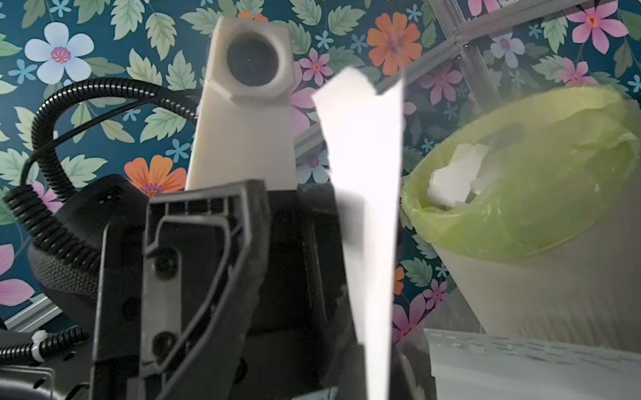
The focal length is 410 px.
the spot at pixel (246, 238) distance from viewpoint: 10.3 cm
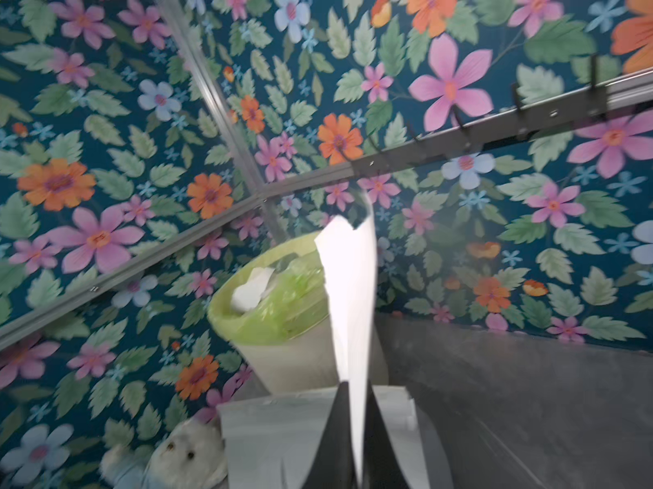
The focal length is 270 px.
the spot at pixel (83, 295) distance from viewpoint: 57.7 cm
